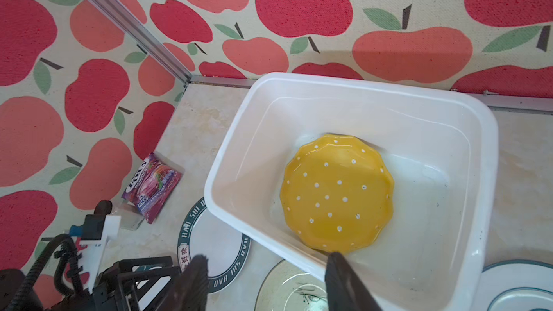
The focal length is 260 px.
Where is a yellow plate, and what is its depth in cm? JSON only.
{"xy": [338, 184], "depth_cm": 45.9}
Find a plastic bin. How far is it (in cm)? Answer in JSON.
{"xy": [432, 132], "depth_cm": 37.5}
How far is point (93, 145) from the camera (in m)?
0.696
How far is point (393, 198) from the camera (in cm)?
44.0
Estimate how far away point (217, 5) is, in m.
0.551
